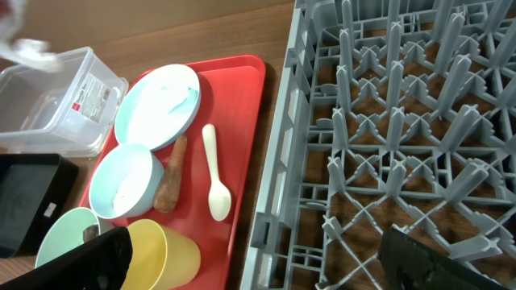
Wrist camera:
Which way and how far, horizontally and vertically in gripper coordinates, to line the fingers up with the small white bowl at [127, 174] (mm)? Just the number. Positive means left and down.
(+209, +148)
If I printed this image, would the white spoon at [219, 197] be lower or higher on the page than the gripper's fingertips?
higher
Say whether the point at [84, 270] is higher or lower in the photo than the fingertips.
lower
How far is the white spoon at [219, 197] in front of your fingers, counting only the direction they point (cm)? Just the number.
21.7
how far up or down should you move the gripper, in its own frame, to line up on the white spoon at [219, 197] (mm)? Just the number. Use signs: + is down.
+139
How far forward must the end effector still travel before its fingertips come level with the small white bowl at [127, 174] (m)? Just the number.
0.290
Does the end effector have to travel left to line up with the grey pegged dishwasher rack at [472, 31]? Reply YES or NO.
NO
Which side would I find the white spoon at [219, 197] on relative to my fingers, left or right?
left
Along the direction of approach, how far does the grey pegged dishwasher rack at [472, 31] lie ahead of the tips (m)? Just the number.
0.281
